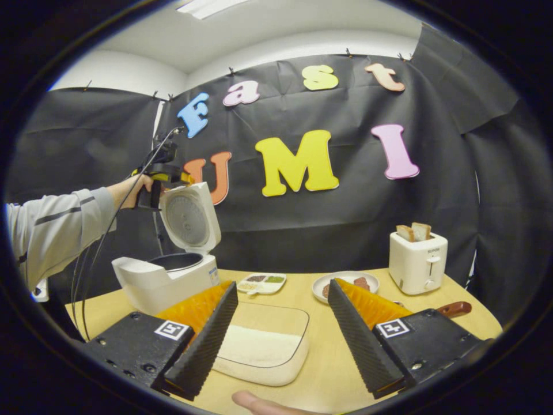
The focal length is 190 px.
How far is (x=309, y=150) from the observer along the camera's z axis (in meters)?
0.791

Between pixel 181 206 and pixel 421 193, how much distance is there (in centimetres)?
97.9

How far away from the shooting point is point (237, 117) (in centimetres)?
89.2

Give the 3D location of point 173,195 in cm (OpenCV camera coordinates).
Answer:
(-33.7, -4.8, 54.0)

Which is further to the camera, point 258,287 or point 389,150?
point 389,150

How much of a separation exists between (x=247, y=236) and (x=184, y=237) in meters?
0.349

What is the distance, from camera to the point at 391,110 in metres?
0.670

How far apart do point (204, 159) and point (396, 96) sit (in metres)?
1.136

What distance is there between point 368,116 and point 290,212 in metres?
0.662

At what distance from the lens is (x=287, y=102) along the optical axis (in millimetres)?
816

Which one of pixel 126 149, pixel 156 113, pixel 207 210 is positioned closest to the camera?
pixel 207 210

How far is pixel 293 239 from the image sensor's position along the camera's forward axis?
0.814 meters

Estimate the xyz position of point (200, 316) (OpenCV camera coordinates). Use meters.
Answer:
(-0.046, 0.075, 0.087)

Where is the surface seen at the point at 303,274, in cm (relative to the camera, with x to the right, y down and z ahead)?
(10.3, 28.7, 65.3)

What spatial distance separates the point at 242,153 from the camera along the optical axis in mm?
881

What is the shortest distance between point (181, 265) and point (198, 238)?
117 millimetres

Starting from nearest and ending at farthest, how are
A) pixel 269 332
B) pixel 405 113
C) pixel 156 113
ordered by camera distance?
1. pixel 269 332
2. pixel 405 113
3. pixel 156 113

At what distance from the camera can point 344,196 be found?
75.5cm

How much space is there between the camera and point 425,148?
63.2 centimetres

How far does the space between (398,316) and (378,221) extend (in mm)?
738

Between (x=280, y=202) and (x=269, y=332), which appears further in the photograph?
(x=280, y=202)

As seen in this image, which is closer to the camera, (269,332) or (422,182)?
(269,332)

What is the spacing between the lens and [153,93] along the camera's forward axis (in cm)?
95.8
